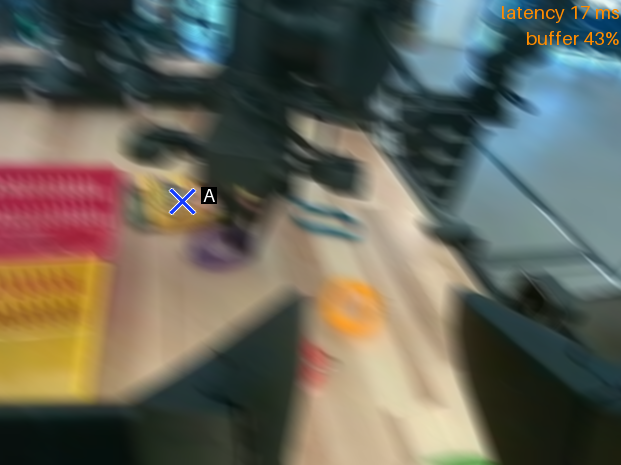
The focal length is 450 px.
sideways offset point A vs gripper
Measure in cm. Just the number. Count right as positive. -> -16.4
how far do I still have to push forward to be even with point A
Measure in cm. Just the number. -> 31.1
